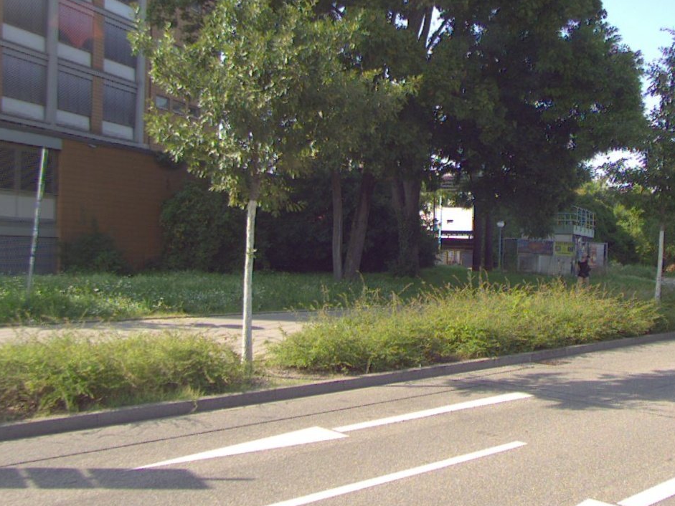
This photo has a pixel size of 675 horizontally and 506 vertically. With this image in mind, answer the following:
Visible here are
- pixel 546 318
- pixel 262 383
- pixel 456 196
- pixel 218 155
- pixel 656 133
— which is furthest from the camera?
pixel 456 196

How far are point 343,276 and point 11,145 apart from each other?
37.3ft

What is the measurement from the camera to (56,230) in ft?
81.3

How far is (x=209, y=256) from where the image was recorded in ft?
92.2

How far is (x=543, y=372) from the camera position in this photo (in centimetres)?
982

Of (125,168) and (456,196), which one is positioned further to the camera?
(456,196)

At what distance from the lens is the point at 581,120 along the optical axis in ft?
66.4

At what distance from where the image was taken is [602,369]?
32.8 feet

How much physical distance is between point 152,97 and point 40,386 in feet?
12.0

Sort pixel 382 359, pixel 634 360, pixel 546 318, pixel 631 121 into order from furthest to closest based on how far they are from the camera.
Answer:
pixel 631 121
pixel 546 318
pixel 634 360
pixel 382 359

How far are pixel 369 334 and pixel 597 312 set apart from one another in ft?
17.7

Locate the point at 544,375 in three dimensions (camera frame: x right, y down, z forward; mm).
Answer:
(2811, 1600, 9461)

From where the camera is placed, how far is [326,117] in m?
9.13

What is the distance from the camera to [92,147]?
1020 inches

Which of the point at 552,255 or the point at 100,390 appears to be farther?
the point at 552,255

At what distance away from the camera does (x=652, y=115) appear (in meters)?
16.1

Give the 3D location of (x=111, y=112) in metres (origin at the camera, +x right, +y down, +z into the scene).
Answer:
(-13.61, -8.13, 44.13)

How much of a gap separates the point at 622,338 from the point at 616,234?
47.3 metres

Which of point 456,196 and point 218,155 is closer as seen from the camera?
point 218,155

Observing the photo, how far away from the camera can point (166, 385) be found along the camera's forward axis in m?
7.79

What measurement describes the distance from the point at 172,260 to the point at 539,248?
53.4ft

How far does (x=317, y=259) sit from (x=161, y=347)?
25.6 meters

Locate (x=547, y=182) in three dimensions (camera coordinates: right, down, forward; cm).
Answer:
(654, -210, 2179)
